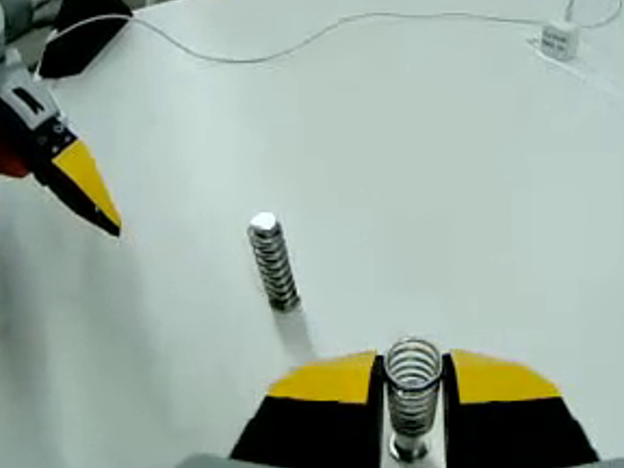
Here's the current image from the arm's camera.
How far off is the spring @ [412, 395] from whoever took this picture (cm)? A rough figure will do. Digits only.
12
Do you think pixel [406, 48] or pixel [157, 310] is closer to the camera?
pixel [157, 310]
Depth estimate for pixel [102, 46], please. (Unit: cm) A rough figure will do. Digits only.
56
